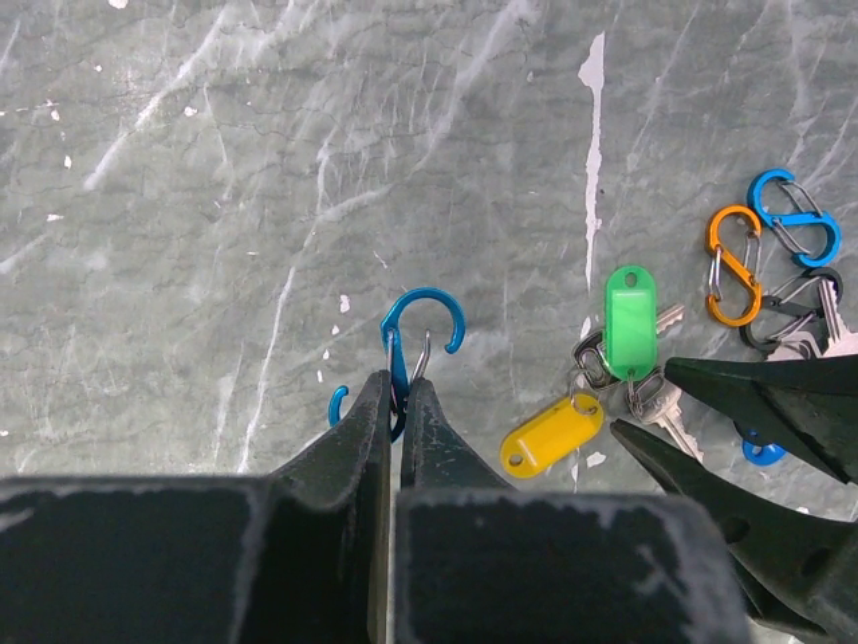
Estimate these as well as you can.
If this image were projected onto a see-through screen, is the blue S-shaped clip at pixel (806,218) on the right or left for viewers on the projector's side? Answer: right
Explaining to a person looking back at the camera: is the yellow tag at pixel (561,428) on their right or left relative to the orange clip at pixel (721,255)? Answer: right
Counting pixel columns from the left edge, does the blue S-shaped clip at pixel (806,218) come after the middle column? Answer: yes
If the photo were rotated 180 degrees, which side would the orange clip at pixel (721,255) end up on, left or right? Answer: left
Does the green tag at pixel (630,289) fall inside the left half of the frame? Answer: no
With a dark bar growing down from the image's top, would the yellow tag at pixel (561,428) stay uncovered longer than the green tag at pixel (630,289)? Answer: yes
